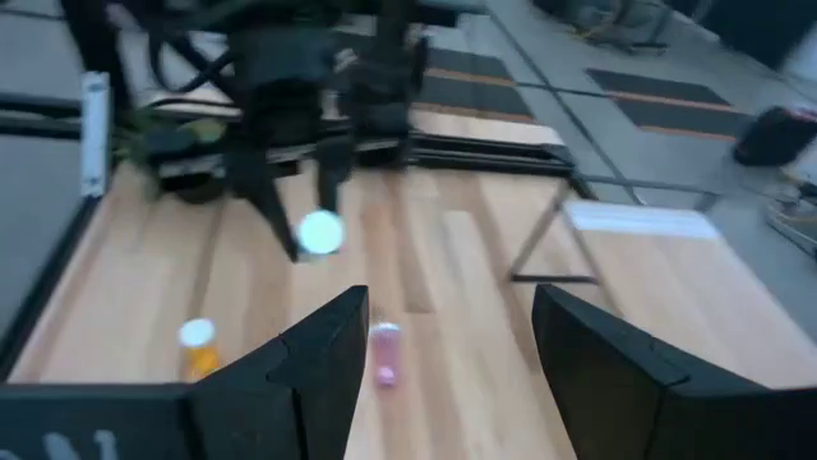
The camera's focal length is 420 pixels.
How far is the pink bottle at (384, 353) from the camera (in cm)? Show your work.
Physical size ≈ 6.5 cm
Opposite edges: (384, 322), (384, 386)
Size in pixels = 386 − 322 = 64 px
Distance from the camera = focal length × physical size / size in pixels = 420 × 6.5 / 64 = 42.7 cm
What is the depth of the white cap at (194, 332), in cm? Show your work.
Physical size ≈ 2.9 cm
Opposite edges: (179, 332), (213, 332)
Size in pixels = 213 − 179 = 34 px
Distance from the camera = focal length × physical size / size in pixels = 420 × 2.9 / 34 = 35.8 cm
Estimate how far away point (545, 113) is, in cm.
298.1
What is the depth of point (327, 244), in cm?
24.9
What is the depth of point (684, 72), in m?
4.237
